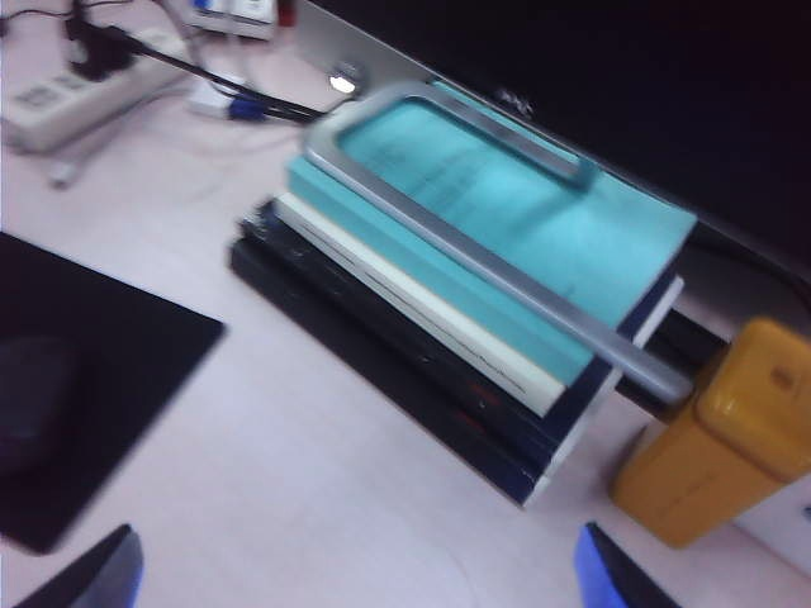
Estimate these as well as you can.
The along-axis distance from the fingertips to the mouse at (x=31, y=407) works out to 7.5 in.
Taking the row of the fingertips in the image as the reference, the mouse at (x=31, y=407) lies above it.
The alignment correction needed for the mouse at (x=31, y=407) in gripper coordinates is 8.6 in to the left and 5.8 in down.
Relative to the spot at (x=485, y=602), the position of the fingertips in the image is higher.
